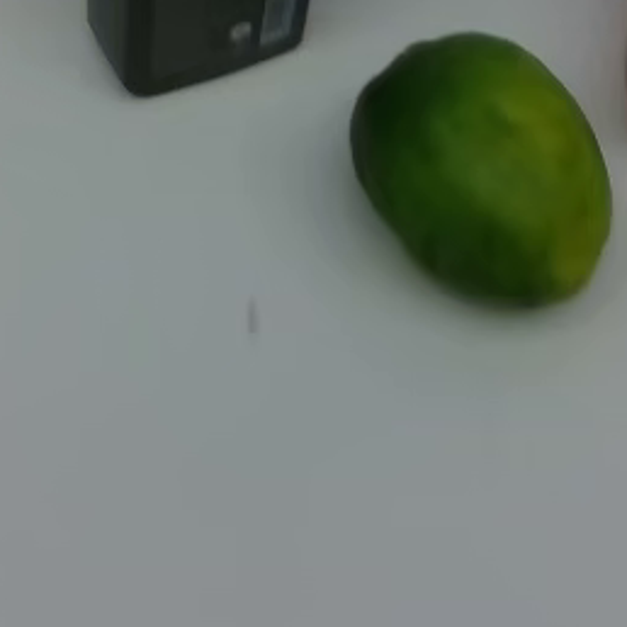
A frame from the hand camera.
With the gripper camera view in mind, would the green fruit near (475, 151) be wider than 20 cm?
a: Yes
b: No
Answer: b
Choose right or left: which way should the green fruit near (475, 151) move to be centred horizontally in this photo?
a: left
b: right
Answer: a
